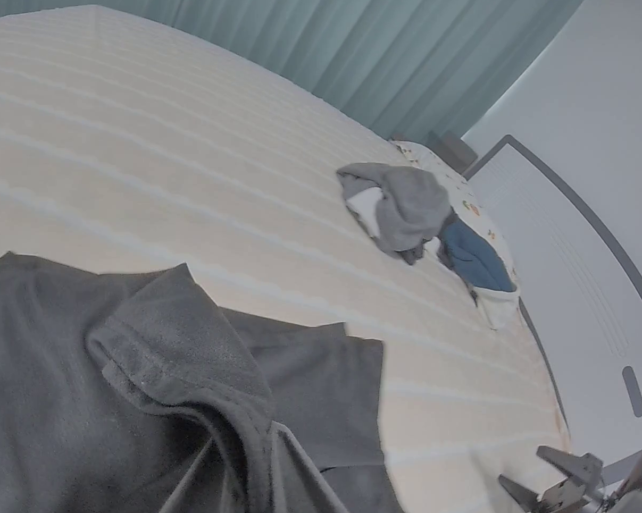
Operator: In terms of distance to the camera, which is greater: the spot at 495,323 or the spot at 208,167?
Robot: The spot at 495,323
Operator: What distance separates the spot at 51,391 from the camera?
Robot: Around 9.5 cm
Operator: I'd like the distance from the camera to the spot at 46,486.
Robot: Around 6.5 cm
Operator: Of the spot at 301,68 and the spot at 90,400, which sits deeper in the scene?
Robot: The spot at 301,68
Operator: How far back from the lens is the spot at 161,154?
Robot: Around 29.4 cm
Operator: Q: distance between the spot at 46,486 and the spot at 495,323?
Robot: Around 80.1 cm
